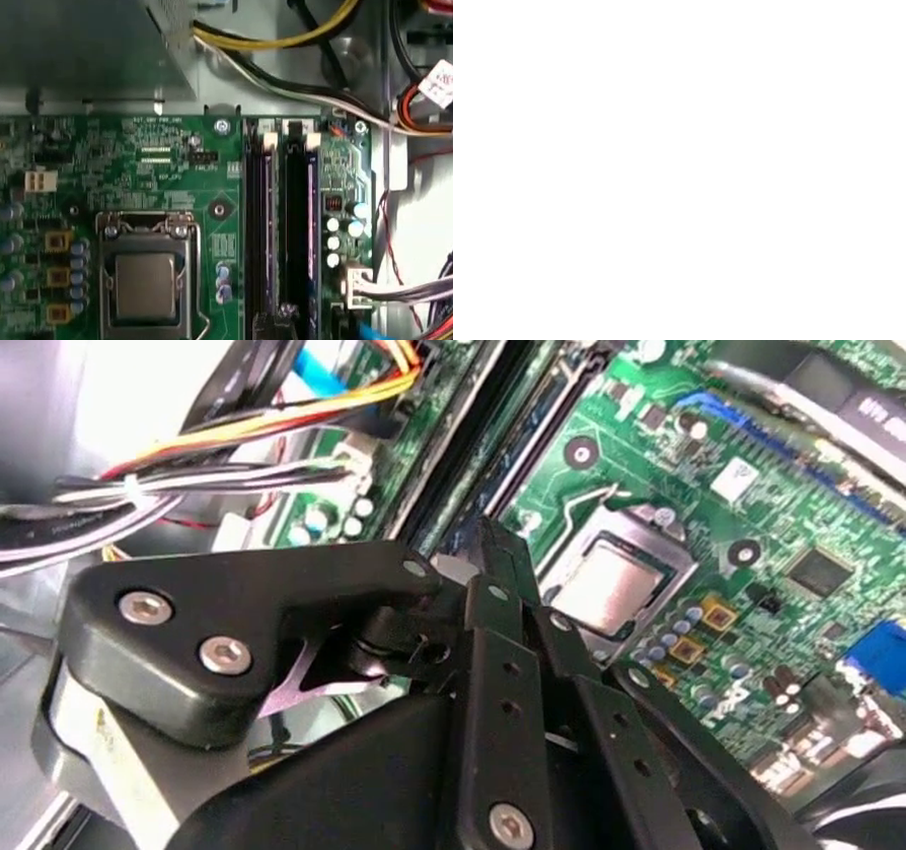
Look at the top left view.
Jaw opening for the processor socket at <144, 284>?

1.2 inches.

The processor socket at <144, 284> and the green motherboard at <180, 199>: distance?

1.8 inches.

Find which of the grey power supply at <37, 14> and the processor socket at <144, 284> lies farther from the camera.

The processor socket.

